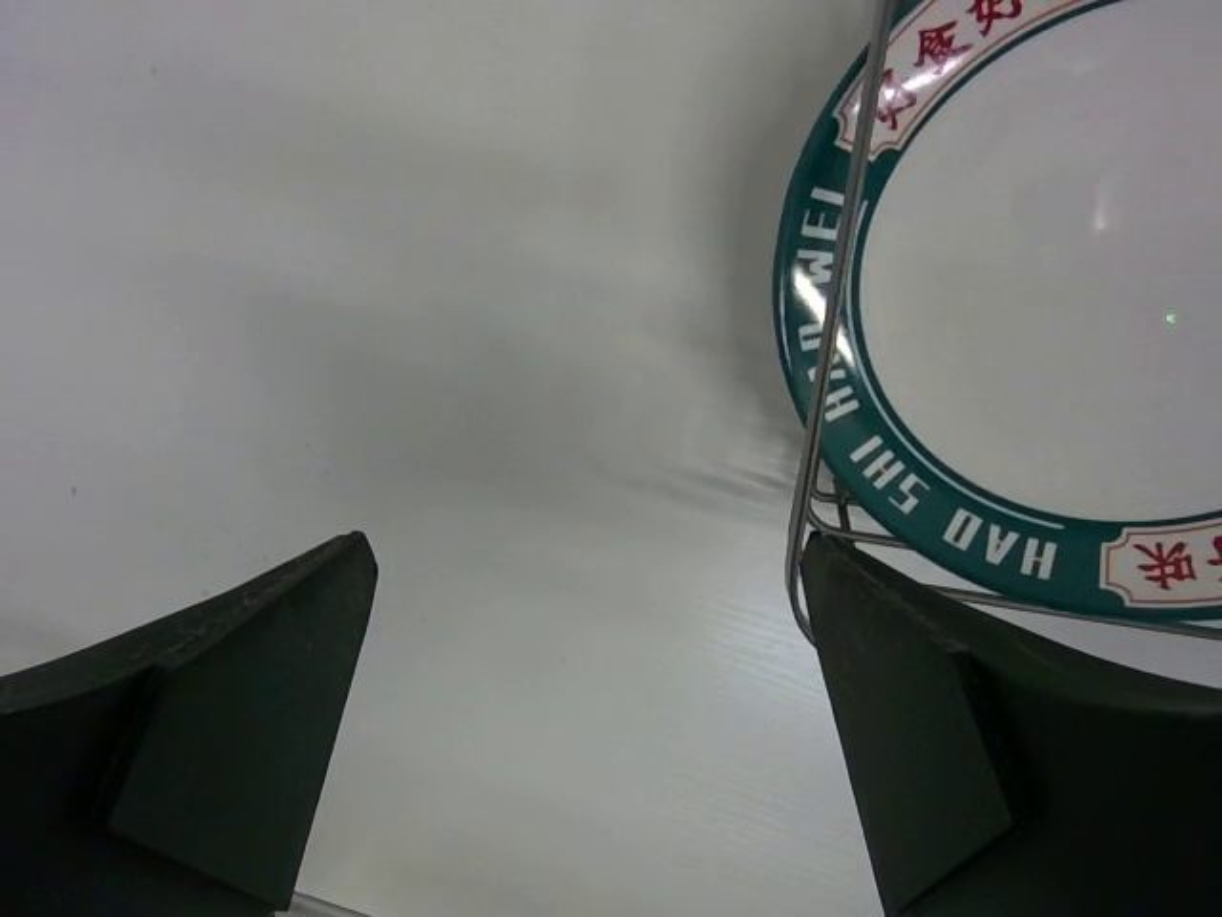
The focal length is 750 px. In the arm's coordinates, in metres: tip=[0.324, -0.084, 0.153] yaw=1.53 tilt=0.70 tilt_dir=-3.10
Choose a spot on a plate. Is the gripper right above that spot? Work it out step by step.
Plate: pixel (1024, 392)
Spot straight below the gripper: (625, 441)
Offset right in the image ≈ 0.147 m
Offset up in the image ≈ 0.019 m
Image right, in the arm's axes = (cos(yaw), sin(yaw)) = (cos(1.53), sin(1.53)) = (0.041, 0.999)
Image up, in the arm's axes = (-sin(yaw), cos(yaw)) = (-0.999, 0.041)
Move = offset right × image right + offset up × image up = 0.147 × (0.041, 0.999) + 0.019 × (-0.999, 0.041) = (-0.013, 0.148) m
New position = tip + move = (0.324, -0.084) + (-0.013, 0.148) = (0.311, 0.064) m
Distance to move = √((-0.013)² + 0.148²) = 0.149 m
Lined up (within 0.02 m)? 0.149 ≥ 0.02, so no
